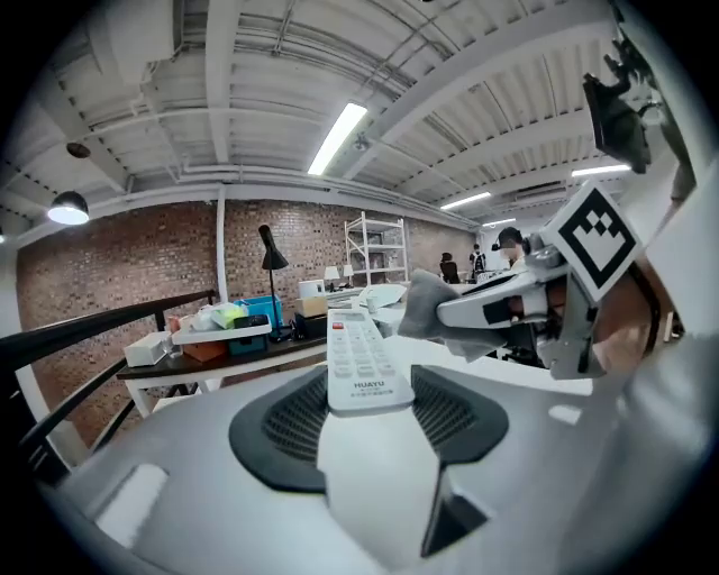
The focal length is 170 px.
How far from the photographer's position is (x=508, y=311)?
0.369 ft

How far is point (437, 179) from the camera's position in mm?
2757

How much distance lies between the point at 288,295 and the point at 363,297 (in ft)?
5.625

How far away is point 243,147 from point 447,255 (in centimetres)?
377.0

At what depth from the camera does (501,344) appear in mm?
135

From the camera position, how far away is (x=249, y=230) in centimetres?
222.3

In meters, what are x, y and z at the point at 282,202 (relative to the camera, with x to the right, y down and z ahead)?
(-1.303, -1.322, 2.465)

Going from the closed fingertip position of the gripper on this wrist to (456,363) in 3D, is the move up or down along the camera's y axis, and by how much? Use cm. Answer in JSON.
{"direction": "down", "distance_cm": 15.1}

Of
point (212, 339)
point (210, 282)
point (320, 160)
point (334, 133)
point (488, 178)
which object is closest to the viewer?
point (212, 339)

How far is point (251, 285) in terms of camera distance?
2.249 m

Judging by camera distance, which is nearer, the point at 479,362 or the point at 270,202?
the point at 479,362

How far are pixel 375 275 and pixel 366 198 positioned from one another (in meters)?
1.623

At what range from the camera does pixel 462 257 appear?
17.519ft

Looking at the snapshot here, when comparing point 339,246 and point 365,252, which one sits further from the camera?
point 339,246

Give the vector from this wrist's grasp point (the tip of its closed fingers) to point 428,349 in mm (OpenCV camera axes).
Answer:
(190, 146, 363)

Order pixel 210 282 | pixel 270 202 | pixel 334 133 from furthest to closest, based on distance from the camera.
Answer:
pixel 270 202
pixel 210 282
pixel 334 133

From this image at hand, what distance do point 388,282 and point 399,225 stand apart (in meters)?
1.194

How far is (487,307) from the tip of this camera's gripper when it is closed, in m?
0.104

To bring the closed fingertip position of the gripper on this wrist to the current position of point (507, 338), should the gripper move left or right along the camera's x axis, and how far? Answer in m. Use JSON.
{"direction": "right", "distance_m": 0.135}

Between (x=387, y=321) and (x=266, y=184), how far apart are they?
9.367 ft

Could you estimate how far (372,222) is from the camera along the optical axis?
8.688ft

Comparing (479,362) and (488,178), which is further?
(488,178)

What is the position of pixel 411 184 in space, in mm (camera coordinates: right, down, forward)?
(1029, -2078, 3194)

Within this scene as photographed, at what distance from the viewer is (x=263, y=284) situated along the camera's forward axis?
234.7 cm

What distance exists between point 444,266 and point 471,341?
327.9cm

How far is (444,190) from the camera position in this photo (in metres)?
3.670

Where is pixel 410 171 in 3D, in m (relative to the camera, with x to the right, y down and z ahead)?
(0.927, -2.176, 2.868)
